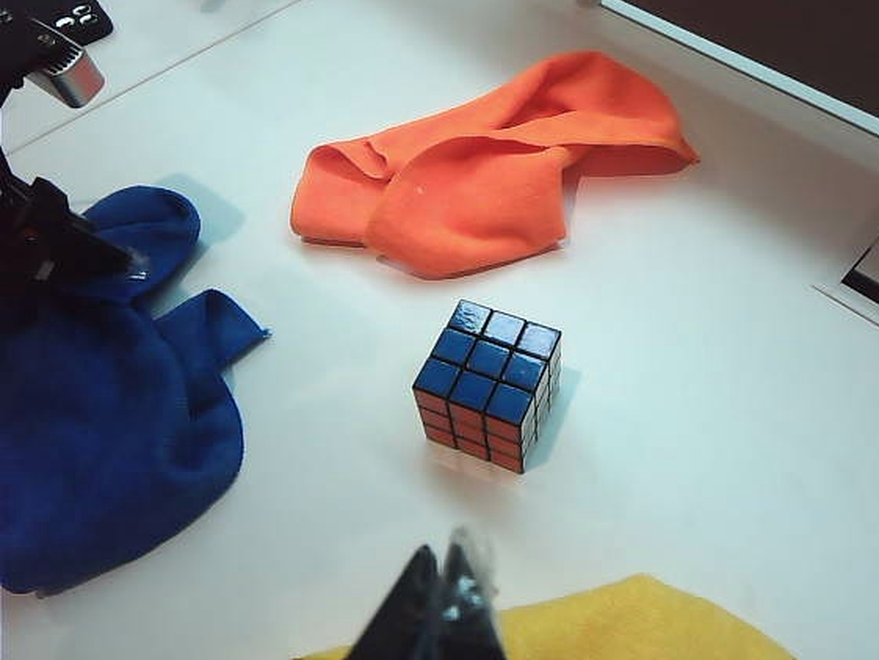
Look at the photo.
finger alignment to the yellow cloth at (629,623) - right 2.2 inches and down 7.6 inches
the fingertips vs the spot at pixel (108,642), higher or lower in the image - higher
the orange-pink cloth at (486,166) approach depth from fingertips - 15.1 inches
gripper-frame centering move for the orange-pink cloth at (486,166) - left 0.6 inches and down 4.0 inches
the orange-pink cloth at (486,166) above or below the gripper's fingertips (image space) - above
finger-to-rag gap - 14.2 inches
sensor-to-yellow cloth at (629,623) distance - 11.7 inches
